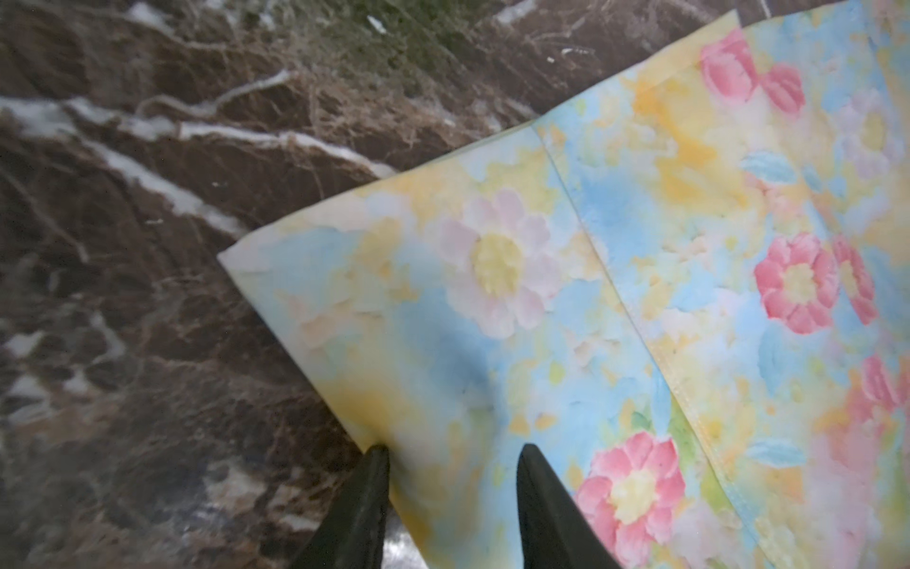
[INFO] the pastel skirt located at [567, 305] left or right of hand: right
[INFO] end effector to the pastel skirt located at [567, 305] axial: 1.7 in
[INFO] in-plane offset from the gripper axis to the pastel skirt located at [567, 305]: right by 1.8 in, then up by 1.0 in
